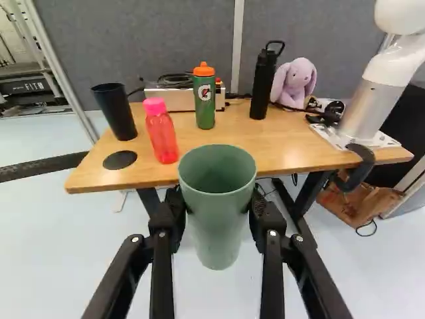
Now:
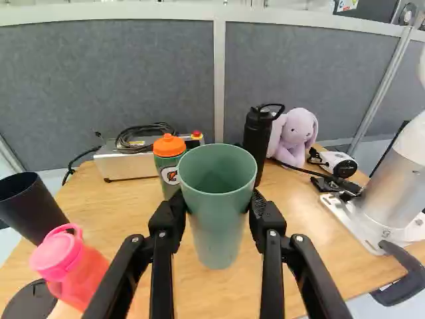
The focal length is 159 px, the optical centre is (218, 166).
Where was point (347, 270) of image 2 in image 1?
[319, 156]
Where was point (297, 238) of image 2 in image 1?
on the gripper
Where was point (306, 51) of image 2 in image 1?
[312, 11]
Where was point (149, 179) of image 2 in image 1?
[184, 113]
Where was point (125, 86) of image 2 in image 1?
[162, 39]
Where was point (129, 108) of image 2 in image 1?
[164, 59]
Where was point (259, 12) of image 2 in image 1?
out of view
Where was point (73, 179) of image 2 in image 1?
hidden
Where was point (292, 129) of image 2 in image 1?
[294, 75]
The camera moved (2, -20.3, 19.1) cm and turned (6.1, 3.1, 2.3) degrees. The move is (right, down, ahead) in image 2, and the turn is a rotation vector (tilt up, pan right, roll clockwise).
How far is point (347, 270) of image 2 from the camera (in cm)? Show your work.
In image 1: (319, 156)
Lens distortion: small
Without the rotation = (319, 156) rotated by (-6.1, -3.1, -2.3) degrees = (307, 169)
Disparity in y = 169 − 270 = -101 px
Pixels from centre = 169 − 166 = 3 px
Depth = (focal length × move down − pixels from centre × move ahead) ÷ disparity = (159 × (-20.3) − 3 × 19.1) ÷ (-101) = (-3227.7 − 57.3) ÷ (-101) = -3285 ÷ (-101) = 32.5 cm
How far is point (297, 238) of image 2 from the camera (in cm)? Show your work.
In image 1: it moves with the camera, so can't triangulate
Depth ≈ 11.9 cm
